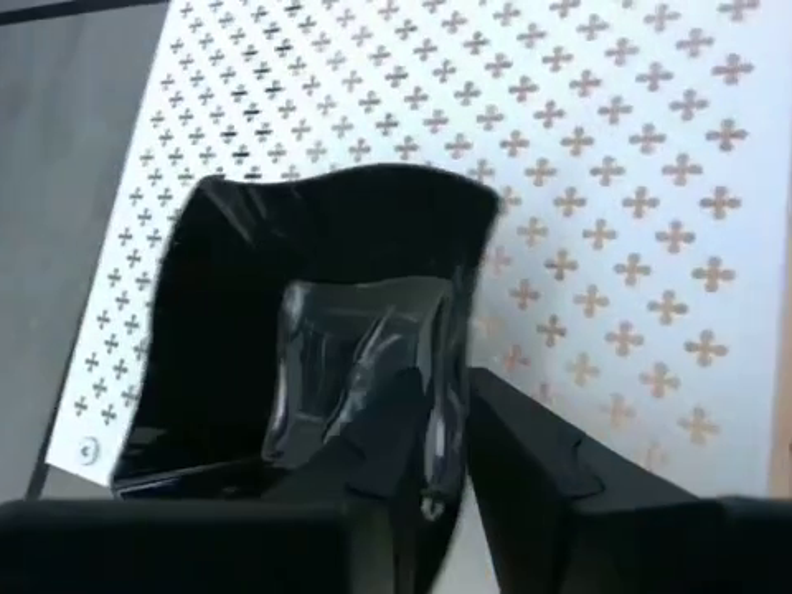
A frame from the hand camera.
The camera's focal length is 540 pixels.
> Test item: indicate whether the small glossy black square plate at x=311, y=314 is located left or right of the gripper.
To center on the small glossy black square plate at x=311, y=314, the arm must translate left.
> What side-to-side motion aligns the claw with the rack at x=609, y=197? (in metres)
Lining my fingers up with the rack at x=609, y=197 takes a sideways move of 0.040 m right.
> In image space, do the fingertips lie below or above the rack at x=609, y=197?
In the image, the fingertips are below the rack at x=609, y=197.
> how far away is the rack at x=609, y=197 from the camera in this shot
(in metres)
Measured from the camera, the rack at x=609, y=197 is 0.126 m away.
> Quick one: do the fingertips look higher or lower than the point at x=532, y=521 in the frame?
In the frame, the fingertips appear higher than the point at x=532, y=521.
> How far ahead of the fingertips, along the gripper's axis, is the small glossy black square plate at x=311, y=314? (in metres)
Along the gripper's pointing direction, the small glossy black square plate at x=311, y=314 lies ahead of the fingertips by 0.030 m.
